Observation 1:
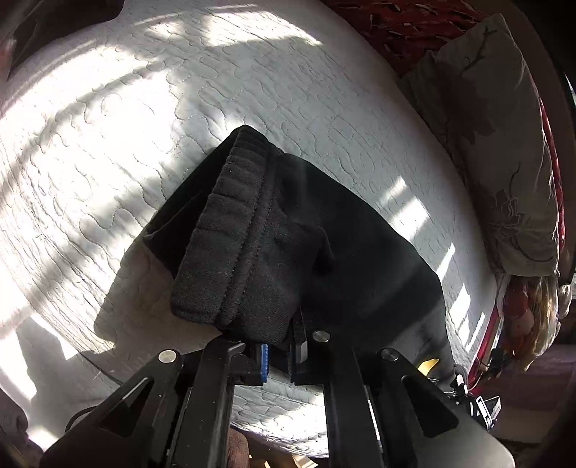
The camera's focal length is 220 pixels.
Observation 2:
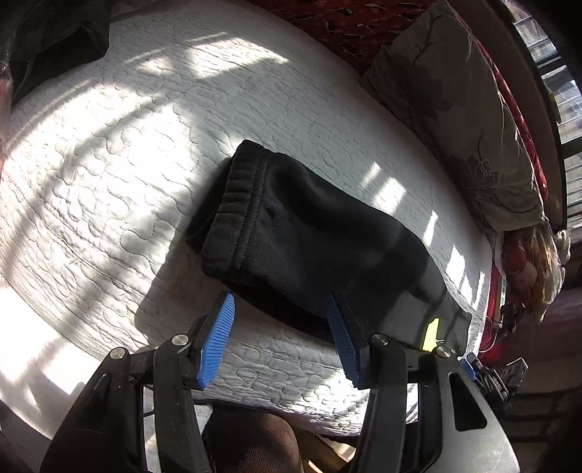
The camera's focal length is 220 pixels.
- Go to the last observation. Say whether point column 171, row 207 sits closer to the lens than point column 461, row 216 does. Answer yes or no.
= Yes
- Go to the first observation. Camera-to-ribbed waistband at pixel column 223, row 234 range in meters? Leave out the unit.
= 0.090
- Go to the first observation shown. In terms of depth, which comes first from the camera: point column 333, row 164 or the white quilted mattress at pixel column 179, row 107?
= white quilted mattress at pixel column 179, row 107
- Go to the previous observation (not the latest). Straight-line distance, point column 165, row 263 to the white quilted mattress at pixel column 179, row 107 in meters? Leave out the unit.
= 0.106
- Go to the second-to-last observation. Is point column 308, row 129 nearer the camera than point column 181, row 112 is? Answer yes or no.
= No
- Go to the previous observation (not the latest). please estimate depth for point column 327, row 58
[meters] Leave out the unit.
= 0.196
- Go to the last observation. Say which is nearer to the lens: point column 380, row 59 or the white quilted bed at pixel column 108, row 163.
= white quilted bed at pixel column 108, row 163
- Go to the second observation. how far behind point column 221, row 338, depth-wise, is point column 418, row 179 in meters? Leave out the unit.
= 0.236
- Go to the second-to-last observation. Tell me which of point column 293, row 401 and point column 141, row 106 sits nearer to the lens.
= point column 141, row 106
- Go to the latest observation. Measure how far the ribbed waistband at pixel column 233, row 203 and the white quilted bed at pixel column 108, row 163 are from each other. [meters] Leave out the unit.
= 0.112
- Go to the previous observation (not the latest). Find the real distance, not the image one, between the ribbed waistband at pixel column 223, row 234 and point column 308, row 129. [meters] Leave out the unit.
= 0.129
